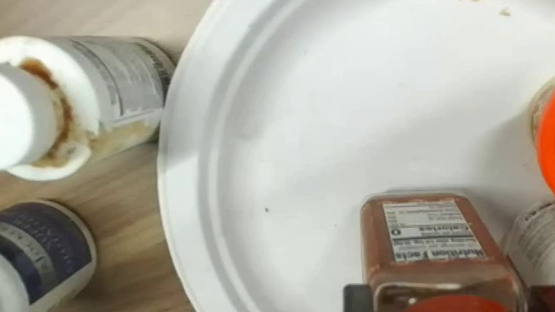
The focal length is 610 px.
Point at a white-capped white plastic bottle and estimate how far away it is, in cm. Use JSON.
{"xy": [51, 103], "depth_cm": 16.6}
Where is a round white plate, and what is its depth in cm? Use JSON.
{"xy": [377, 47], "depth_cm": 23.4}
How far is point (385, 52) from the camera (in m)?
0.235
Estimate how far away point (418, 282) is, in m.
0.166
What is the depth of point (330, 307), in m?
0.269
